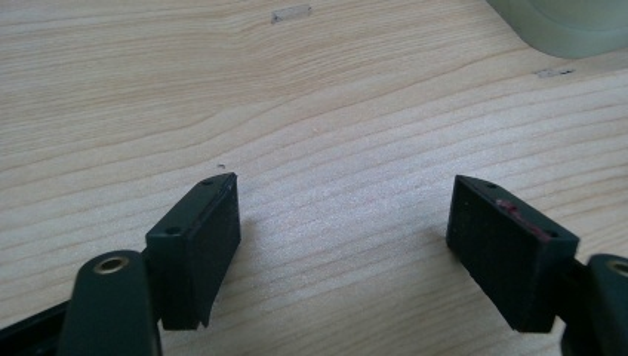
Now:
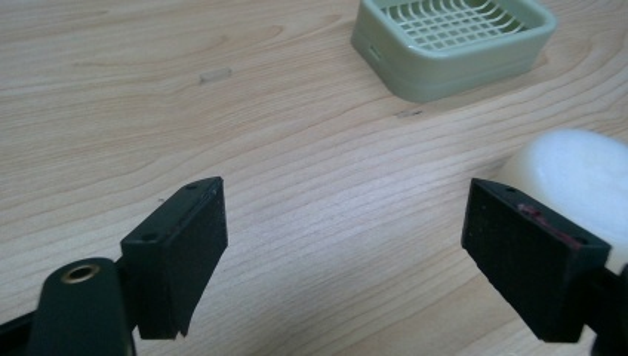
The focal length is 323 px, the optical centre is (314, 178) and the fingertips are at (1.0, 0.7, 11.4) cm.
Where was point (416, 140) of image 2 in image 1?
[569, 109]
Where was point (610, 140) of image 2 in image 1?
out of view
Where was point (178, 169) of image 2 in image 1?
[244, 127]
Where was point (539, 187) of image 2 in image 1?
out of view
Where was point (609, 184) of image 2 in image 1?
out of view
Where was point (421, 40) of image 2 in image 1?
out of view
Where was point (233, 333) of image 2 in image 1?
out of view
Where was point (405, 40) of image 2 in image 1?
out of view
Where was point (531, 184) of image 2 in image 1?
out of view
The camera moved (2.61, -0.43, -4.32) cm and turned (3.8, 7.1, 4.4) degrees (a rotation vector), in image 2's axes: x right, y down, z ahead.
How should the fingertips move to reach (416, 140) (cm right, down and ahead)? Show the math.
Same point in image 1: (569, 109)
Lens distortion: small
With the camera's turn undone = (569, 109) rotated by (-3.8, -7.1, -4.4) degrees = (502, 120)
Shift in x = 502 - 416 = 86 px
Pixels from centre = 502 - 314 = 188 px
Depth = (focal length * move right - pixels from centre * move ahead) / shift = (323 * 2.61 - 188 * (-4.32)) / 86 = (843.03 - (-812.16)) / 86 = 1655.19 / 86 = 19.2 cm
Right of the camera = (x - centre x) * depth / focal length = (416 - 314) * 19.2 / 323 = 6.1 cm
Down from the camera = (y - centre y) * depth / focal length = (140 - 178) * 19.2 / 323 = -2.3 cm
From the fingertips = (right, down, depth) - fingertips = (6.1, -2.3, 19.2) - (1.0, 0.7, 11.4) = (5.1, -3.0, 7.8) cm
Is that point where the fingertips would close? no
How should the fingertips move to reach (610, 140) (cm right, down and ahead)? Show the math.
Same point in image 1: out of view, so can't triangulate
Estimated depth: about 15.1 cm
Right of the camera: about 14.0 cm
Down from the camera: about -1.8 cm
From the fingertips = (right, down, depth) - fingertips = (14.0, -1.8, 15.1) - (1.0, 0.7, 11.4) = (13.0, -2.5, 3.7) cm
Is that point where the fingertips would close? no
